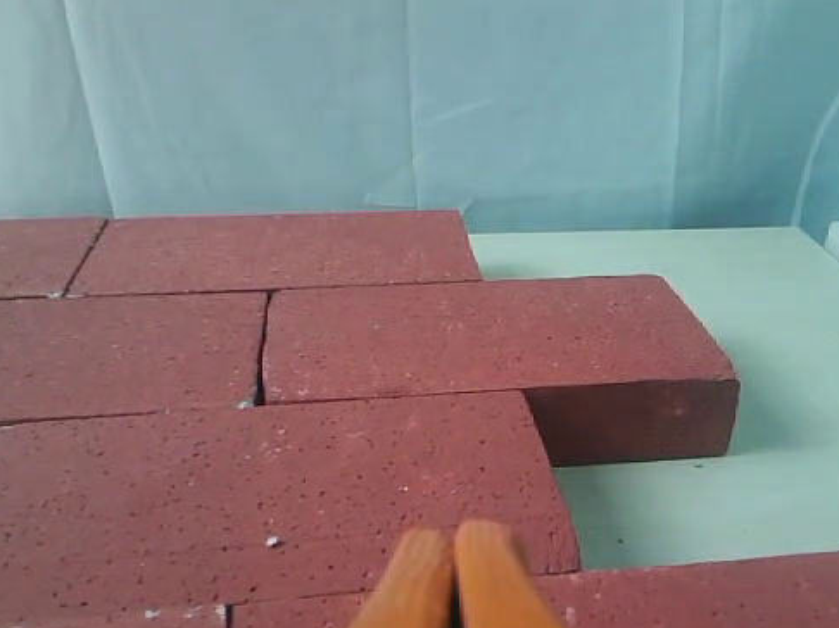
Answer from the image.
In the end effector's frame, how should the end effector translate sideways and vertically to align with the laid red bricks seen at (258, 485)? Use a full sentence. To line the gripper up with the laid red bricks seen at (258, 485) in its own frame, it should move 8.0 cm to the left and 9.3 cm down.
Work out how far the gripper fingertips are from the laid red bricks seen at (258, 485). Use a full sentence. Measured from the fingertips, the laid red bricks seen at (258, 485) are 23.8 cm away.
